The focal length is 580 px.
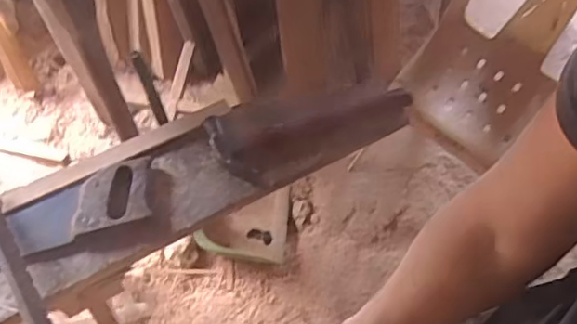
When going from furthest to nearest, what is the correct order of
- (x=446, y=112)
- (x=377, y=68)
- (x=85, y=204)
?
(x=377, y=68), (x=446, y=112), (x=85, y=204)

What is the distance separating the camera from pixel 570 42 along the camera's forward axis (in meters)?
1.951

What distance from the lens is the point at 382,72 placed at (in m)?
1.946

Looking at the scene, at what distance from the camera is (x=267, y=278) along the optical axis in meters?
1.471

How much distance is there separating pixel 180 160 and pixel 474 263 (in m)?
0.533

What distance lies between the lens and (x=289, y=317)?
1.420 metres

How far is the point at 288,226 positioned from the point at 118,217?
802 millimetres

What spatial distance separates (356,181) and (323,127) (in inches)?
29.87

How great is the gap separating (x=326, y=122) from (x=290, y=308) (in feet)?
2.187

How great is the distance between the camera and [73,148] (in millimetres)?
1682

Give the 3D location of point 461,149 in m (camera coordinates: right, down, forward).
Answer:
(0.383, -0.027, 1.305)

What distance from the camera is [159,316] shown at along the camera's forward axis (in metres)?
1.403

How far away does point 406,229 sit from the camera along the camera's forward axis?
1.582 metres

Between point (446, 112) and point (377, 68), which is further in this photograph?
point (377, 68)

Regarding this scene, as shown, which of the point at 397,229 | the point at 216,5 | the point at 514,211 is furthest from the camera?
the point at 397,229

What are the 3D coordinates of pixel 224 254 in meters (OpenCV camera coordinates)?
(-0.164, 0.237, 1.462)

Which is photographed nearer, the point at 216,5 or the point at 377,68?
the point at 216,5

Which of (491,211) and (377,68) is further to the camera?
(377,68)

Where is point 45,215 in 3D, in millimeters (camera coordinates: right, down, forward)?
(-351, 78, 821)

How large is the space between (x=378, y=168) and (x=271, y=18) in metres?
0.521

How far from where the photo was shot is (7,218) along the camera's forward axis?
0.814 meters

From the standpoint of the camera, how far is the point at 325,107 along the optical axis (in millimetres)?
935

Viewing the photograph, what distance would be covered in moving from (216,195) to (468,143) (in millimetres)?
711
